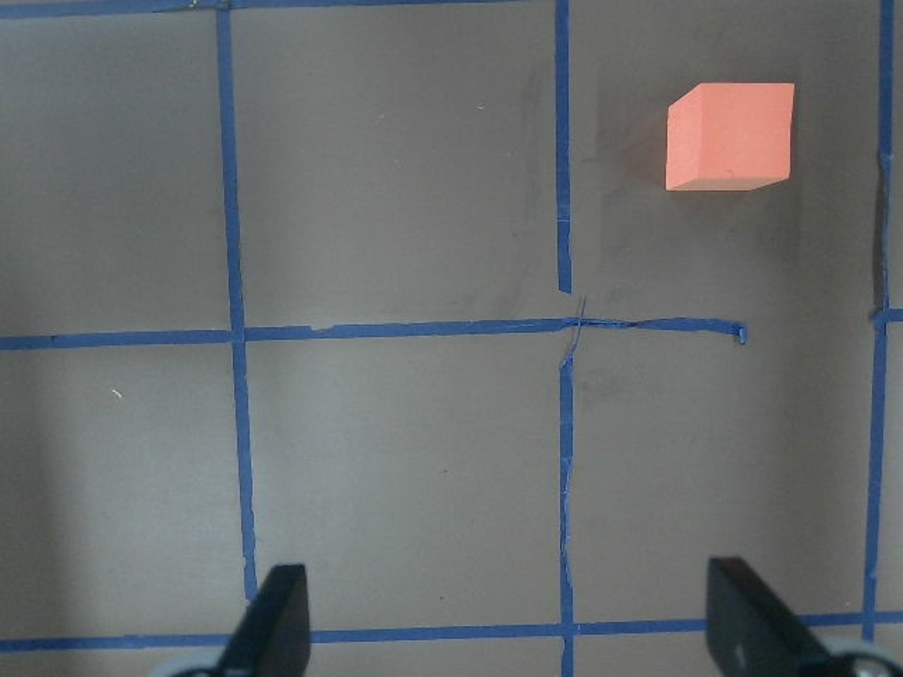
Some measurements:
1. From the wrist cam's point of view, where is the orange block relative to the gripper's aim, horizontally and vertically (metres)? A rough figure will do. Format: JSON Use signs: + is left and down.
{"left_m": -0.16, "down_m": -0.17}
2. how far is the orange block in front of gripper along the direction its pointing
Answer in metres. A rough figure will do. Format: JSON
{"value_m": 0.28}
